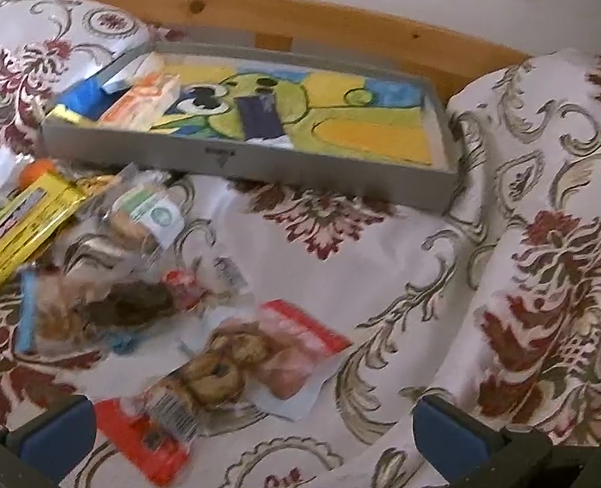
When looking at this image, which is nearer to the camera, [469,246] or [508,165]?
[469,246]

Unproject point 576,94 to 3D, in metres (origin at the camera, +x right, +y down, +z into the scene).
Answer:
(0.260, -0.143, 0.393)

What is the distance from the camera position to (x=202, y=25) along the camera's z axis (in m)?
0.61

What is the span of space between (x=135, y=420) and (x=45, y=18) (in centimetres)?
49.3

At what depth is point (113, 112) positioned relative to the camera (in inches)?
15.97

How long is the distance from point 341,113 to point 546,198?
10.10 inches

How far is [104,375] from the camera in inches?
9.57

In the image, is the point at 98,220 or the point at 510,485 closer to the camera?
the point at 510,485

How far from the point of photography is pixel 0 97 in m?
0.42

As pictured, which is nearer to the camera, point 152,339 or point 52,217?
point 152,339

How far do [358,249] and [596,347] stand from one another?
0.581 ft

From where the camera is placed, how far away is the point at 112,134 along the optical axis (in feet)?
1.23

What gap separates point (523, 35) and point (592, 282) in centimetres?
50.4

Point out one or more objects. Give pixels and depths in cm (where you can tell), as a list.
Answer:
- yellow wrapped bar [23, 233]: 30.8 cm
- red-edged clear cookie packet [223, 374]
- grey shallow tray [249, 161]: 37.3 cm
- floral silky cloth [565, 289]: 27.2 cm

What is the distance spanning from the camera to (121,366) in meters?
0.26

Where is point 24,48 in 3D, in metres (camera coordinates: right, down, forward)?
(-0.300, -0.226, 0.454)

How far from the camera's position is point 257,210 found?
1.222 ft

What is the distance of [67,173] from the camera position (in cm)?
40.8
